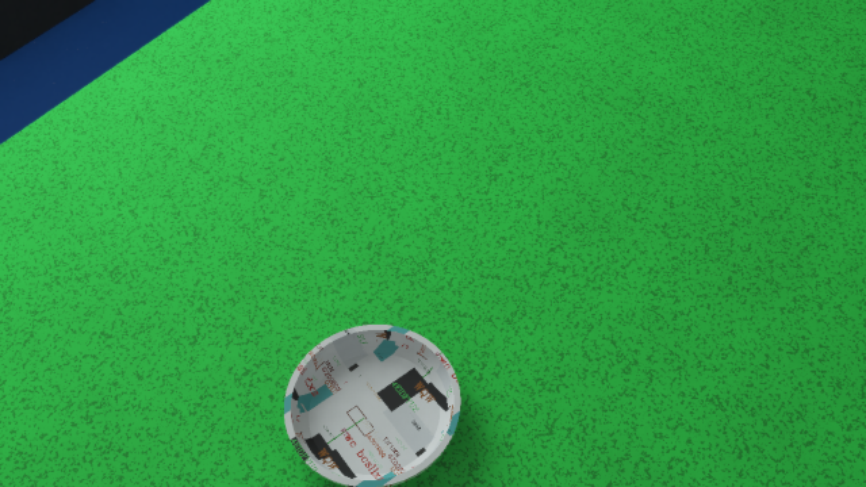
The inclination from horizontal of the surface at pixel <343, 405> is 0 degrees.
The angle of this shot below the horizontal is 54 degrees.
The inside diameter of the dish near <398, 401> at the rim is 9.1 centimetres.
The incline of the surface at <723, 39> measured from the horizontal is 0 degrees.
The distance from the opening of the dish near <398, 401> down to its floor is 1.4 centimetres.
